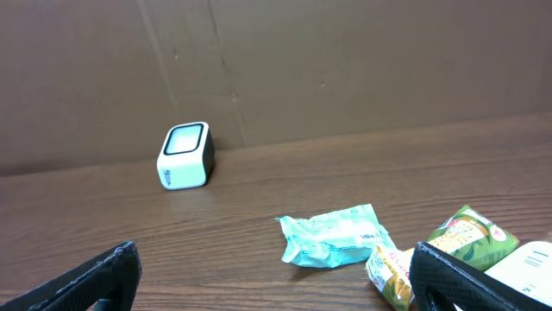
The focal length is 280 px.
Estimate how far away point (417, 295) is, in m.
0.091
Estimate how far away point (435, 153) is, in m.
0.488
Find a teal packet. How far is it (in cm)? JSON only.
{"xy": [334, 238], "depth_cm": 31.7}
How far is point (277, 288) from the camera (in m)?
0.299
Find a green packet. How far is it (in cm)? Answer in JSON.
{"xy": [470, 238], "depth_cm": 25.0}
